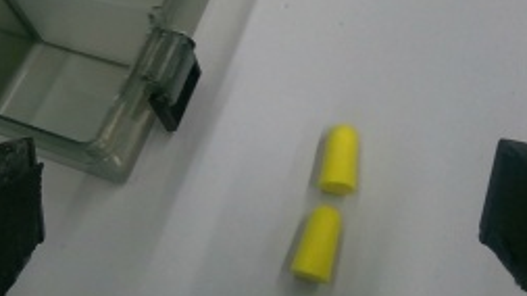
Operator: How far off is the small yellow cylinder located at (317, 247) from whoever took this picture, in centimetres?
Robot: About 14.6 cm.
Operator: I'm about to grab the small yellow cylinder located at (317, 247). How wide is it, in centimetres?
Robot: About 1.1 cm.
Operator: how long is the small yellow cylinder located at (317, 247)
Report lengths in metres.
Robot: About 0.025 m.
